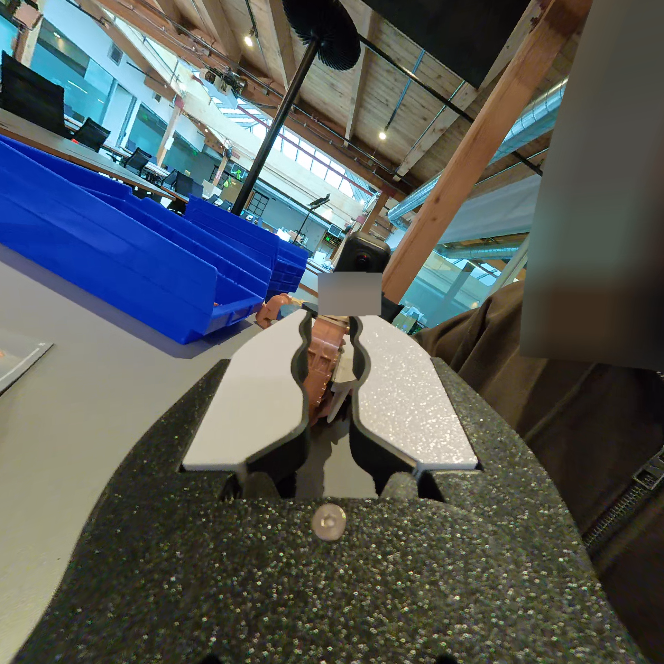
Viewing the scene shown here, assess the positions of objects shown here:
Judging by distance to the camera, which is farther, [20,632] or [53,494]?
[53,494]

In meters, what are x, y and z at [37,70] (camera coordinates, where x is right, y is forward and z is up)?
(-4.831, 4.576, 4.291)

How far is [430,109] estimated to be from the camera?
11.948ft

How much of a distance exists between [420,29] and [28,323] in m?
2.415

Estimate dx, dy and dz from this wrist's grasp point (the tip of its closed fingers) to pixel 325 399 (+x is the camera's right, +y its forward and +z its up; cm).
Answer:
(-0.3, 3.8, -5.4)

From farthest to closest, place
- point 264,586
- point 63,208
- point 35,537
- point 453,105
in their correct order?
point 453,105 → point 63,208 → point 35,537 → point 264,586

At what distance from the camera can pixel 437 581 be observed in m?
0.043

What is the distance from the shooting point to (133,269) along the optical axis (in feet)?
0.981

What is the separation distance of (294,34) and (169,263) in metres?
5.496

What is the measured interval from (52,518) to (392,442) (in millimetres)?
171

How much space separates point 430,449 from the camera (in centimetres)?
6.6

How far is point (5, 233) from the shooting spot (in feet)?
0.997

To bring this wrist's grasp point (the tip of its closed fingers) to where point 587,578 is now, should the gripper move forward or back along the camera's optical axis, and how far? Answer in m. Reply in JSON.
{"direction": "back", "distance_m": 0.098}

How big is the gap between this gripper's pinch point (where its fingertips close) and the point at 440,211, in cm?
184.5

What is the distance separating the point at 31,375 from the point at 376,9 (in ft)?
8.106

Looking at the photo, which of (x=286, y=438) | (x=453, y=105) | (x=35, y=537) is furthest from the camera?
(x=453, y=105)

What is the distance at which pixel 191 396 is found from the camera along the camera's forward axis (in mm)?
80

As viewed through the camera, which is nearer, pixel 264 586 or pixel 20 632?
pixel 264 586

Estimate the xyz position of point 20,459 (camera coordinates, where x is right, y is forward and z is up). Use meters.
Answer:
(-0.162, 0.145, -0.066)

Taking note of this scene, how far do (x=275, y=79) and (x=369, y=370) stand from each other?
6.635 metres

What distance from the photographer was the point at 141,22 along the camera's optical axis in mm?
4677

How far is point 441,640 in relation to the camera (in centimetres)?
3.8

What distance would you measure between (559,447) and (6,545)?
337mm

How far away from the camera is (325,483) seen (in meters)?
0.249

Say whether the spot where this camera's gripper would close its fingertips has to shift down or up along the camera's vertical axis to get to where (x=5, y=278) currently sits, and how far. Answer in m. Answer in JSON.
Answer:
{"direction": "up", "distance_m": 0.040}

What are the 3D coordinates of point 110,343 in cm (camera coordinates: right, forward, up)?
(-20.6, 26.0, -1.1)

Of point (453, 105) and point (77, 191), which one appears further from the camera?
point (453, 105)
